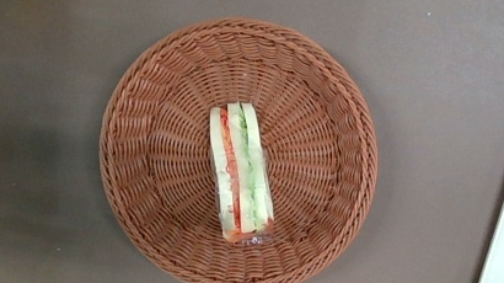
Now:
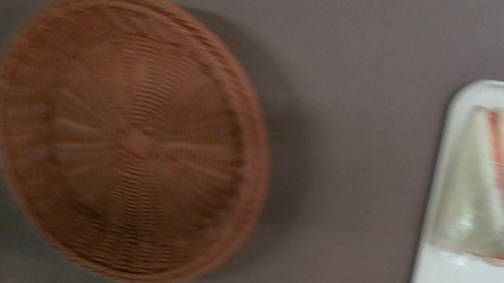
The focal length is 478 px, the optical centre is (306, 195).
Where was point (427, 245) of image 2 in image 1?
[490, 261]
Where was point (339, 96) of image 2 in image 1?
[428, 128]
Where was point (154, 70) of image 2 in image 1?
[265, 93]
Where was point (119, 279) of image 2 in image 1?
out of view
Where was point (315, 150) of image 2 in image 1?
[401, 174]
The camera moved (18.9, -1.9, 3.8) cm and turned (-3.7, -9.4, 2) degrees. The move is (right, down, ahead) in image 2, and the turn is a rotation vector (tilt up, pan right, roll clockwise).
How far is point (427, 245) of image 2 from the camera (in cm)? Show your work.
Match in image 1: (490, 261)
Lens distortion: small
With the camera's turn undone = (490, 261) rotated by (3.7, 9.4, -2) degrees = (587, 225)
Shift in x = 587 - 427 = 160 px
Pixels from centre = 587 - 306 = 281 px
Depth = (focal length * move right - pixels from centre * move ahead) / shift = (478 * 18.9 - 281 * 3.8) / 160 = (9034.2 - 1067.8) / 160 = 7966.4 / 160 = 49.8 cm
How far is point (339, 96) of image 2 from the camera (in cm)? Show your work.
Match in image 1: (428, 128)
Lens distortion: small
With the camera's turn undone = (428, 128) rotated by (3.7, 9.4, -2) degrees = (515, 85)
Shift in x = 515 - 339 = 176 px
Pixels from centre = 515 - 306 = 209 px
Depth = (focal length * move right - pixels from centre * move ahead) / shift = (478 * 18.9 - 209 * 3.8) / 176 = (9034.2 - 794.2) / 176 = 8240 / 176 = 46.8 cm
